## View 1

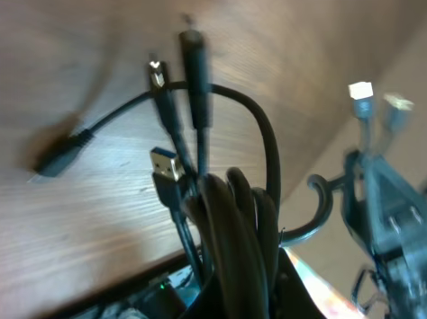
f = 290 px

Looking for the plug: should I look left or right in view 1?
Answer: left
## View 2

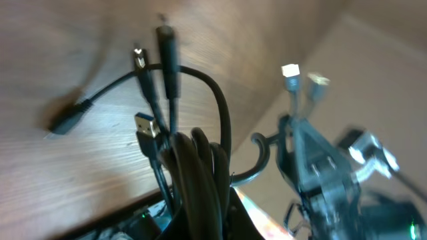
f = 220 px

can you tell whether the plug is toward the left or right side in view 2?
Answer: left
